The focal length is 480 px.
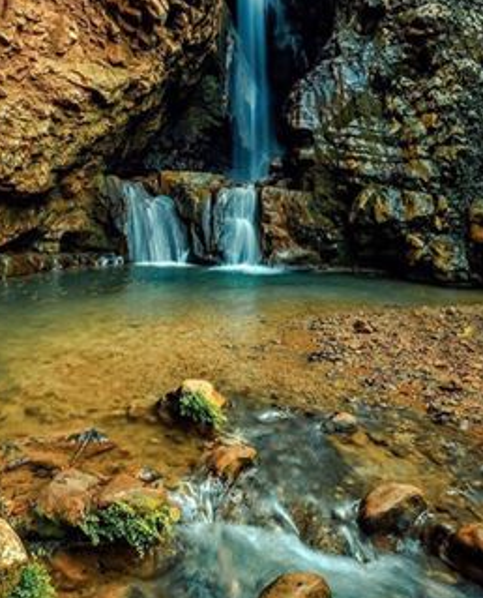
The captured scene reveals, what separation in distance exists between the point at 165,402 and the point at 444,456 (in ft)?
6.64

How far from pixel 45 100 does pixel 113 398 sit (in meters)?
6.07

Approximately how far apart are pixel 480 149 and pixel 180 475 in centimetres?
849

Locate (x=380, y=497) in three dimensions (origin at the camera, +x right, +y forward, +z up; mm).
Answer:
(772, 3024, -1050)

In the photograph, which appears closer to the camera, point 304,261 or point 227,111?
point 304,261

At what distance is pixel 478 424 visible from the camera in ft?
12.8

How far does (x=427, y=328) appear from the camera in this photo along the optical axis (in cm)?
609

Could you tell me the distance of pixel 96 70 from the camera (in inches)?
334

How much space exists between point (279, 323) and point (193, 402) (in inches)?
112

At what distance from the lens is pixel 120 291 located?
27.2 ft

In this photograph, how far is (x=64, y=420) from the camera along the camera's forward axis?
387cm

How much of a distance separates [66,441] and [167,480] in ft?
2.74

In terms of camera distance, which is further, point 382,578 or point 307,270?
point 307,270

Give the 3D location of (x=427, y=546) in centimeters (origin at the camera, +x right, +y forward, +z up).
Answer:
(95, 283, -120)

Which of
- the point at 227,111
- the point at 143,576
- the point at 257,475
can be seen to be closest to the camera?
the point at 143,576

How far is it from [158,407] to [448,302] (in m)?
5.26

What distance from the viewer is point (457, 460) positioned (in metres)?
3.48

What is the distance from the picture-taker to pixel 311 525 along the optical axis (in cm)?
303

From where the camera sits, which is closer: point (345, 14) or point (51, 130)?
point (51, 130)

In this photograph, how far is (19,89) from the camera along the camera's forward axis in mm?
7297

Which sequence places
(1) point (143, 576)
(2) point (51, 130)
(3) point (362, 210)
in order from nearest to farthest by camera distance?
1. (1) point (143, 576)
2. (2) point (51, 130)
3. (3) point (362, 210)

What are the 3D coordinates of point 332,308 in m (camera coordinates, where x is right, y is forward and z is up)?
(1.32, 7.28, -0.04)

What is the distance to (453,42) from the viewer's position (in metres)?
9.25
